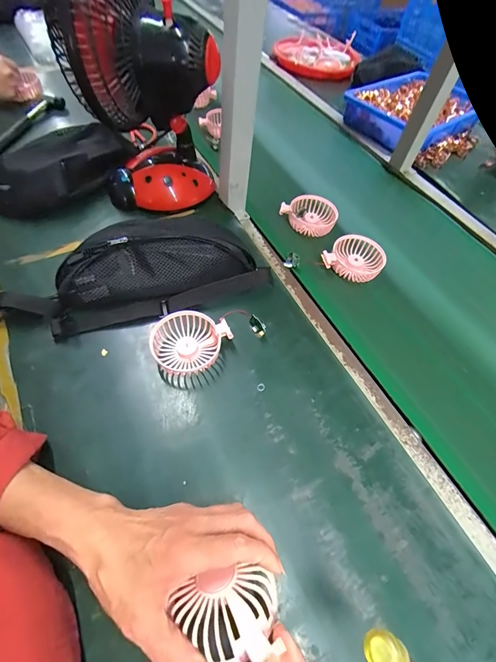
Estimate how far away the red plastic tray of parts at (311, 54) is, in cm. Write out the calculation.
Edges: (272, 46), (360, 61)
Physical size ≈ 28.6 cm
Size in pixels = √((360 - 272)² + (61 - 46)²) = 89 px
Focal length ≈ 320 px
Distance from the camera = focal length × physical size / size in pixels = 320 × 28.6 / 89 = 102.8 cm
